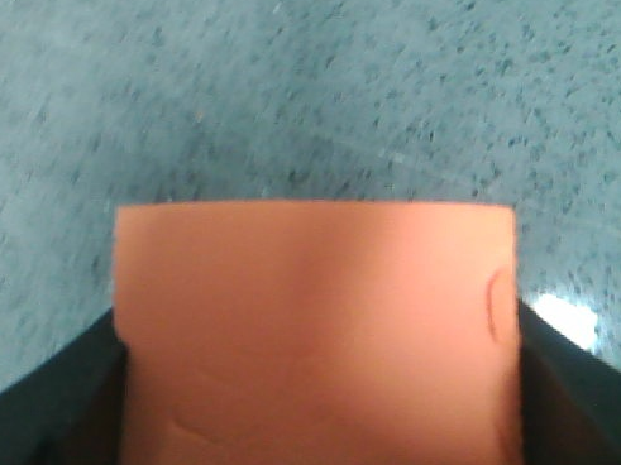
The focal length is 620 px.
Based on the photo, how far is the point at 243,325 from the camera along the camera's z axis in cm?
9.2

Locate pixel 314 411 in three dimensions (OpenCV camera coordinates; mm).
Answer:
(1, 25, 91)

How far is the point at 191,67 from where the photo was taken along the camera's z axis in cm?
22.0

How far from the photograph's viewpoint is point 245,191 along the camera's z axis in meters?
0.214

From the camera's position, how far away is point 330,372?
9.1cm

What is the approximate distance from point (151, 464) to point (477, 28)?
0.174 meters

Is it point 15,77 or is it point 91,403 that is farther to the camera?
point 15,77

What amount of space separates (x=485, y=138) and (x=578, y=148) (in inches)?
1.17

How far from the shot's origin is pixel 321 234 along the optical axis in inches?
3.62

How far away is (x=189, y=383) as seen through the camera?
9.2cm

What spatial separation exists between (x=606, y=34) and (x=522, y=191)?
6.0 centimetres

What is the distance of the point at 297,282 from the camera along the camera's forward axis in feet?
0.300

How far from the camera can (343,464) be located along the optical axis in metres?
0.090

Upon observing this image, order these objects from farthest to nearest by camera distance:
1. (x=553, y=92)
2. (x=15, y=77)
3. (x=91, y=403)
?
(x=15, y=77) > (x=553, y=92) > (x=91, y=403)

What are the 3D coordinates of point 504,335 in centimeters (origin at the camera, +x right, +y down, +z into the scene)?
(2.9, 1.5, 9.4)

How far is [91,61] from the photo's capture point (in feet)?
0.735

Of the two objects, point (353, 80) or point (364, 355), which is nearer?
point (364, 355)

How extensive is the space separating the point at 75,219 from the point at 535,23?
0.567 feet

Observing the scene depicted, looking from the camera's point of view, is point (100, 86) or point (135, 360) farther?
point (100, 86)

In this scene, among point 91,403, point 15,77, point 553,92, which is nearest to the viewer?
point 91,403

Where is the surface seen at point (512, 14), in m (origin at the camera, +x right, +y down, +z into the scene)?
(0.069, -0.074, 0.207)

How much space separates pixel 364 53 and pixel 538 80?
0.059 metres
